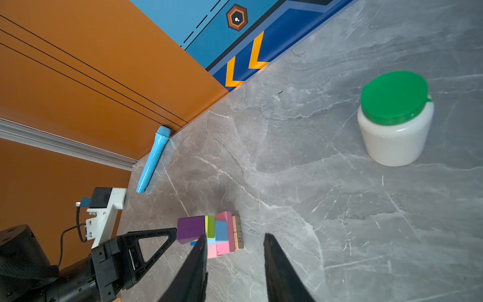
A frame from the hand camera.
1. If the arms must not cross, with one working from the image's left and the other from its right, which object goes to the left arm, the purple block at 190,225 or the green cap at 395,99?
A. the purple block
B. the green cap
A. the purple block
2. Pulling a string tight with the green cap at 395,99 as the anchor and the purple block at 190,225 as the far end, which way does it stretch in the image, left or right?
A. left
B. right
A. left
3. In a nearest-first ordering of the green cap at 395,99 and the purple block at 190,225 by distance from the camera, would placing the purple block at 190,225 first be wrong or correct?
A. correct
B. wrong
B. wrong
